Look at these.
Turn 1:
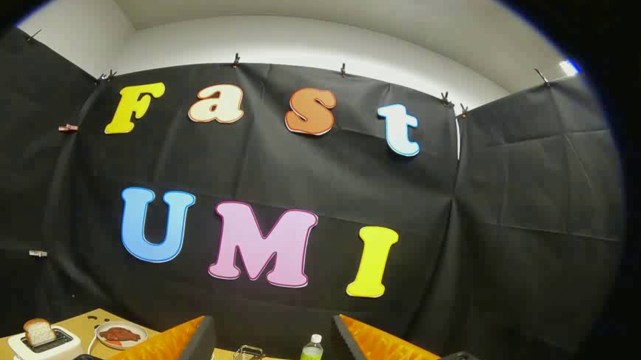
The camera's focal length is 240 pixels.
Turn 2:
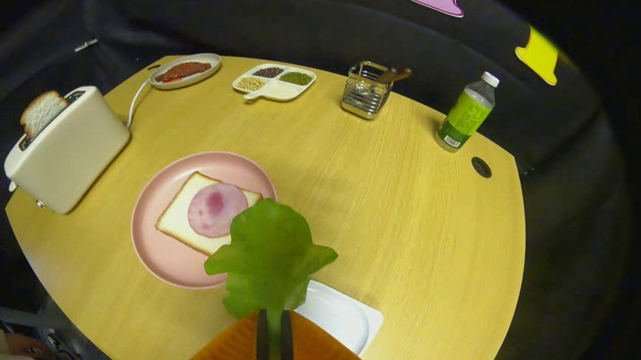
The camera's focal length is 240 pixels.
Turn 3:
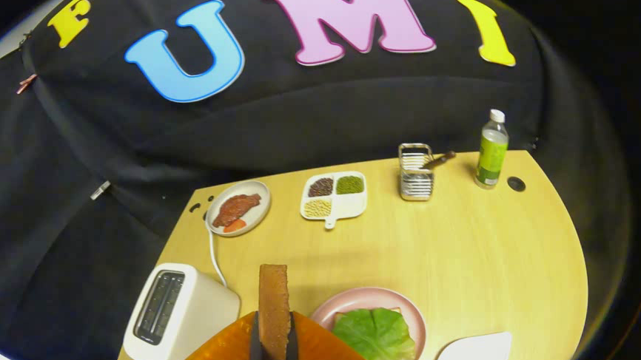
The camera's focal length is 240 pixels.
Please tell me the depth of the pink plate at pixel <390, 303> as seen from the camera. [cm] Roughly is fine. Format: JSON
{"value_cm": 33}
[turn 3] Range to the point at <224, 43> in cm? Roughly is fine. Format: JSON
{"value_cm": 47}
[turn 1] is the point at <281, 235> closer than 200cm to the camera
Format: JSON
{"value": true}
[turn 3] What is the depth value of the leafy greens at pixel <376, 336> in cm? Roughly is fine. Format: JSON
{"value_cm": 28}
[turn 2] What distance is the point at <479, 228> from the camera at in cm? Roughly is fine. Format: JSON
{"value_cm": 34}
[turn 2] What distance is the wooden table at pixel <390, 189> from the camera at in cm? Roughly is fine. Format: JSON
{"value_cm": 36}
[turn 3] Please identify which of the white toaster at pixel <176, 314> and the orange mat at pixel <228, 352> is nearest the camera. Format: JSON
{"value": "orange mat"}
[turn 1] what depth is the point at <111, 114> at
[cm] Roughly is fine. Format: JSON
{"value_cm": 79}
